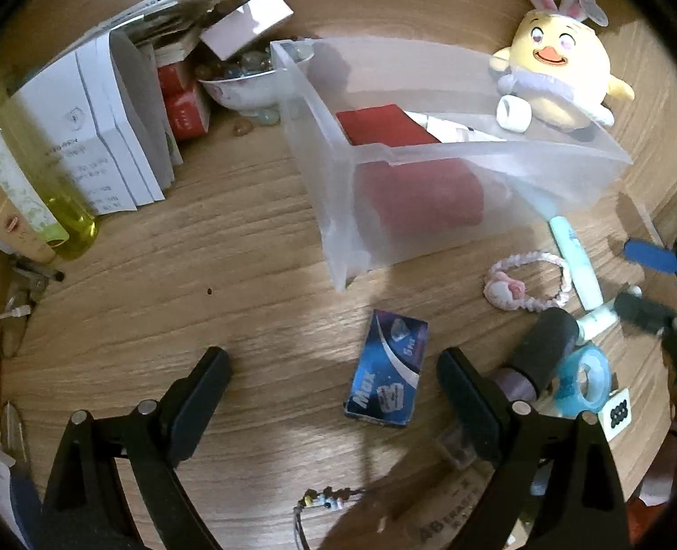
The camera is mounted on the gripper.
Query: Say whether the surface at (447, 486) is located less than 0.2 m from the camera that shot this.
(A) Yes
(B) No
Result: A
Query: Say how far the surface at (376, 101) is from the surface at (521, 268).
(A) 0.081 m
(B) 0.178 m
Result: B
Query: I'd like to know the distance between the surface at (376, 55) and the surface at (447, 486).
(A) 0.276 m
(B) 0.398 m
(C) 0.575 m
Result: A
Query: Verify: the surface at (377, 324) has smaller depth from the camera than the surface at (514, 242).
(A) No
(B) Yes
Result: B
Query: What is the depth value of the surface at (521, 268)?
(A) 0.142 m
(B) 0.091 m
Result: A
Query: Does the surface at (376, 55) lie beyond 0.1 m of the camera?
(A) No
(B) Yes
Result: B
Query: How far from the camera would you say the surface at (484, 218) is?
(A) 0.028 m
(B) 0.060 m
(C) 0.013 m
(D) 0.126 m
Result: D
Query: Can you tell how far the surface at (376, 101) is from the camera?
(A) 0.404 m
(B) 0.204 m
Result: B
